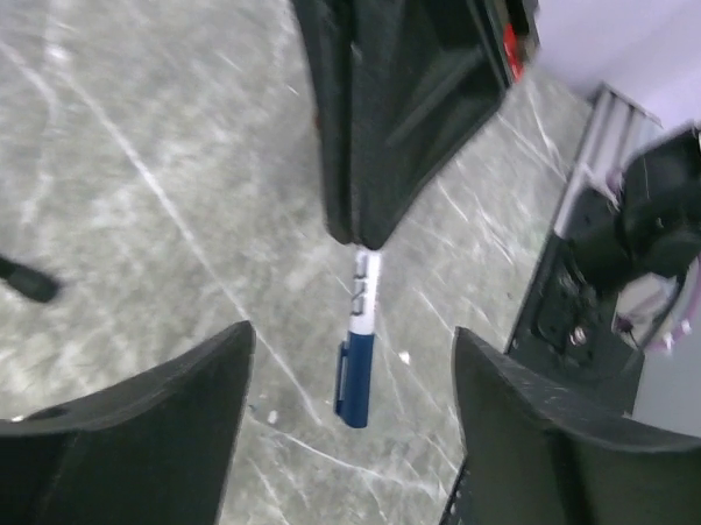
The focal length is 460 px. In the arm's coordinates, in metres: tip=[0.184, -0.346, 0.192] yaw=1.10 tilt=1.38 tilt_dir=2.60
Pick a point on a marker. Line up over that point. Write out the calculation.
Marker: at (355, 352)
Spot straight below the gripper: (278, 427)
Error right in the image ≈ 0.009 m
Error up in the image ≈ 0.005 m
Image right, in the arm's axes = (cos(yaw), sin(yaw)) = (cos(1.10), sin(1.10)) = (0.454, 0.891)
Image up, in the arm's axes = (-sin(yaw), cos(yaw)) = (-0.891, 0.454)
Move = error right * image right + error up * image up = 0.009 * (0.454, 0.891) + 0.005 * (-0.891, 0.454) = (0.000, 0.010) m
Goal = tip + move = (0.184, -0.346) + (0.000, 0.010) = (0.184, -0.336) m
Distance to move = sqrt(0.000^2 + 0.010^2) = 0.010 m
Lined up to begin with (within 0.02 m)? 0.010 < 0.02, so yes
